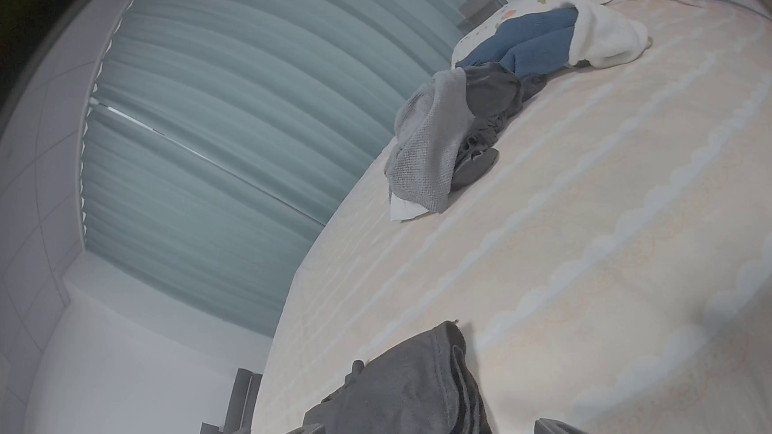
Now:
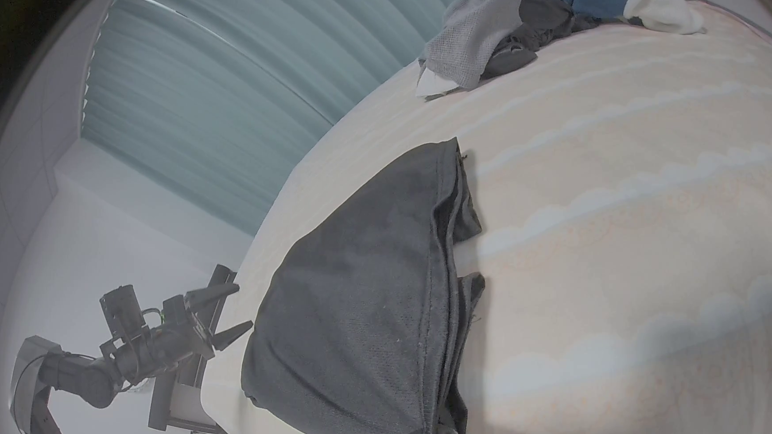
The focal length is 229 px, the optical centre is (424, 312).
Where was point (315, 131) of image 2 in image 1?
[308, 233]
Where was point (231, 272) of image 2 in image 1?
[253, 376]
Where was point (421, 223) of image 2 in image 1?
[431, 427]
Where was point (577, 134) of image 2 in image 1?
[568, 295]
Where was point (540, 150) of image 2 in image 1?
[531, 323]
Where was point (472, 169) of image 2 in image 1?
[470, 341]
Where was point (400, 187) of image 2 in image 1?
[401, 375]
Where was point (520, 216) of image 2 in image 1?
[522, 421]
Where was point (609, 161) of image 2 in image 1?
[607, 341]
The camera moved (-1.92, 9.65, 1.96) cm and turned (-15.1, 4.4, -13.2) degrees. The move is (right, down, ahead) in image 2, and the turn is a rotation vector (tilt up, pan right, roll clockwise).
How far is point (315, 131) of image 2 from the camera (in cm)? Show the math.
Same point in image 1: (308, 233)
Lens distortion: too large to triangulate
Depth by eye ≈ 125.2 cm
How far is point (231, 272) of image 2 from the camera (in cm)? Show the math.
Same point in image 1: (253, 376)
Lens distortion: too large to triangulate
Depth by eye ≈ 190.4 cm
